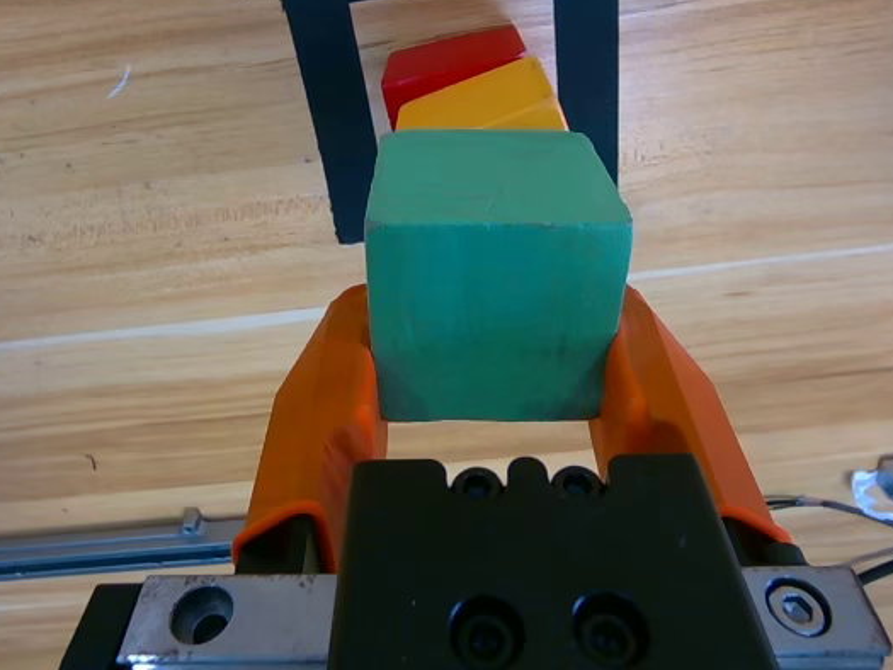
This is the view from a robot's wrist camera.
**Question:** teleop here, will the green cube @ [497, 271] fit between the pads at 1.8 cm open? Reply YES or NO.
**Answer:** NO

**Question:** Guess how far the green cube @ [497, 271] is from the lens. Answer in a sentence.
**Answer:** It's roughly 10.1 cm from the lens.

